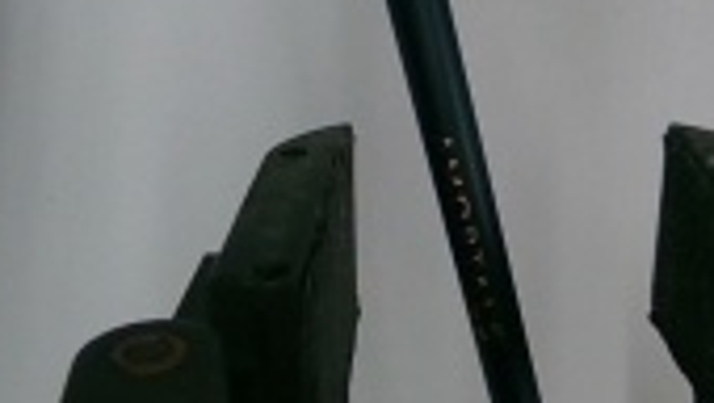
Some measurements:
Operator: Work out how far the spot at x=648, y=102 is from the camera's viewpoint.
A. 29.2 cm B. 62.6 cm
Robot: A.
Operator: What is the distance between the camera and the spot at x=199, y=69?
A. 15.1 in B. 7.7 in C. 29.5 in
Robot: B.
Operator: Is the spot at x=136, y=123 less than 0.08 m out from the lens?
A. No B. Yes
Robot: A.
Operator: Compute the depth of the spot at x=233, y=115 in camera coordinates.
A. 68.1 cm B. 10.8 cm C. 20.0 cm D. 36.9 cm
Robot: C.
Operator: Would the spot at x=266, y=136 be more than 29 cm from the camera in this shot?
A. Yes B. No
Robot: B.
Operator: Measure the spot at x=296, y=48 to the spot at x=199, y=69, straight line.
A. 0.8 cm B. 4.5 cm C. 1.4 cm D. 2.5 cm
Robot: D.
